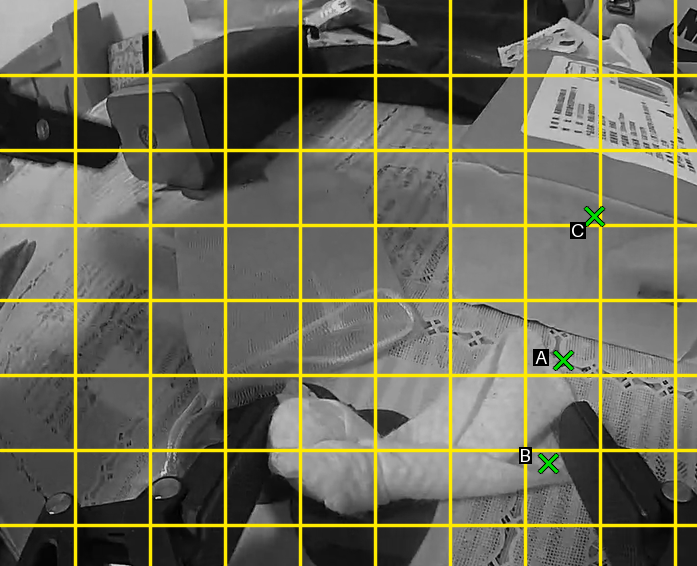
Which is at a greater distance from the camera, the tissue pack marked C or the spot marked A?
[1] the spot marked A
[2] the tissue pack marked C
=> [1] the spot marked A
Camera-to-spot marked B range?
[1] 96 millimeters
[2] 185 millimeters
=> [1] 96 millimeters
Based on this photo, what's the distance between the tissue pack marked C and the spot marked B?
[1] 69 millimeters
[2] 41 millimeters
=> [1] 69 millimeters
